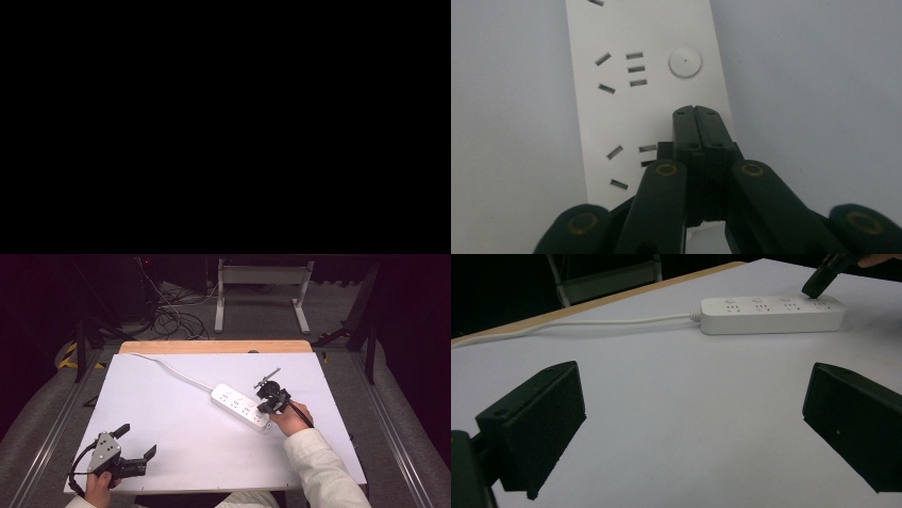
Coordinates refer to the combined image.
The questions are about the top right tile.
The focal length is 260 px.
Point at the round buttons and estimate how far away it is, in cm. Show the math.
Position in the image: (685, 61)
Opposite edges: (669, 63), (701, 63)
Size in the image = 701 − 669 = 32 px
Physical size ≈ 1.4 cm
Distance = focal length × physical size ÷ size in the image = 260 × 1.4 ÷ 32 = 11.4 cm
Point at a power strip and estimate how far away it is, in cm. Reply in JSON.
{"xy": [640, 33], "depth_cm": 11.6}
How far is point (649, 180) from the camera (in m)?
0.066
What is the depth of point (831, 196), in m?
0.140
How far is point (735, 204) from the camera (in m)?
0.066
